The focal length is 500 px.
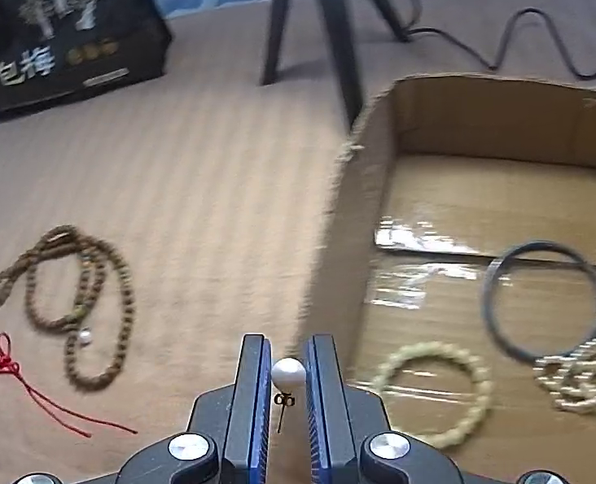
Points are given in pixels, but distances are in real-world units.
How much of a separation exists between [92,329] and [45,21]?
313 mm

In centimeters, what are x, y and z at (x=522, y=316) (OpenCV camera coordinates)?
(12.1, 4.1, 25.0)

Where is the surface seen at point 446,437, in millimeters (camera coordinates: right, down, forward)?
(71, 93, 219)

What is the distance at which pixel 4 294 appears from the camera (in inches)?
13.75

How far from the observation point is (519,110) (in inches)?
10.86

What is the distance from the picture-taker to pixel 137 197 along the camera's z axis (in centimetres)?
37.4

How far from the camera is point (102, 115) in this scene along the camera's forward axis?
0.450m

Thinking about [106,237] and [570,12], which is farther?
[570,12]

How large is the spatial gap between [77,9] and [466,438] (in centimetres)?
46.8

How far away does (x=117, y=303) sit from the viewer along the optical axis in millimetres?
322

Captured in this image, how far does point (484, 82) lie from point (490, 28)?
166 millimetres

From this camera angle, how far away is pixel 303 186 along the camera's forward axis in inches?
13.52

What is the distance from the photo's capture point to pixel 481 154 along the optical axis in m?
0.309

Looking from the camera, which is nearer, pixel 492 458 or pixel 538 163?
pixel 492 458

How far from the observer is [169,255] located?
335mm

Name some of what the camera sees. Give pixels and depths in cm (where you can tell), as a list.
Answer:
- black tripod (330,3): 30.3 cm
- brown bead necklace (75,303)
- cream bead bracelet (433,393)
- black printed bag (54,39): 42.5 cm
- pearl strand (592,381)
- white pearl earring (288,374): 11.7 cm

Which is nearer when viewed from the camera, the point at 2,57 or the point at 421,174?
the point at 421,174

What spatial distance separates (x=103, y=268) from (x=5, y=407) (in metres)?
0.126
